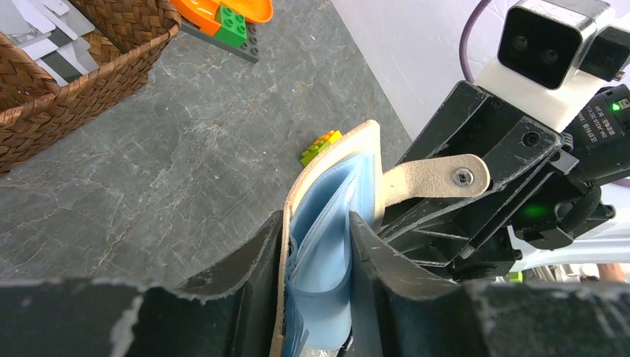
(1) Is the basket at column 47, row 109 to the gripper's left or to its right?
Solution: left
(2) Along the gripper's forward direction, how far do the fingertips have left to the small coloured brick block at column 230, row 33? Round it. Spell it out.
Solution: twenty-six centimetres
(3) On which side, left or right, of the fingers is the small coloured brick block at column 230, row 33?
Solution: left
